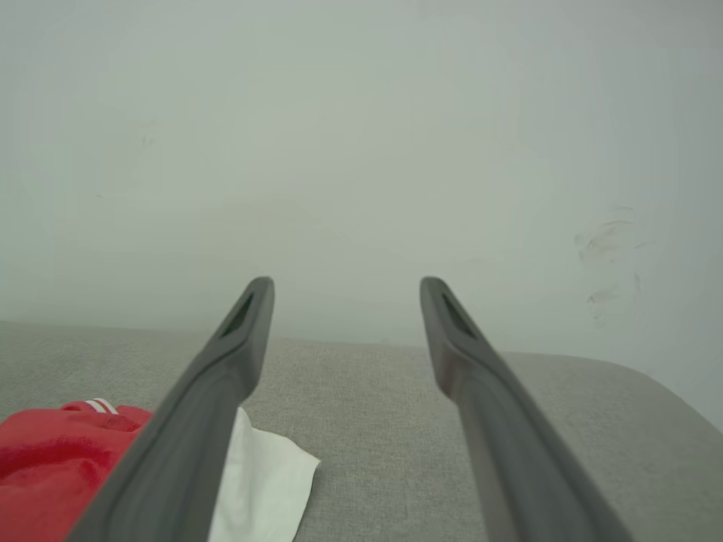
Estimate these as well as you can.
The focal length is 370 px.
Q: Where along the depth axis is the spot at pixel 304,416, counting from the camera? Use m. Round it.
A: 0.33 m.
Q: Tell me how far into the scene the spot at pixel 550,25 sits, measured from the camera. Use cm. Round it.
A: 51 cm.
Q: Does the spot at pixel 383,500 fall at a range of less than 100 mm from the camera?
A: No.
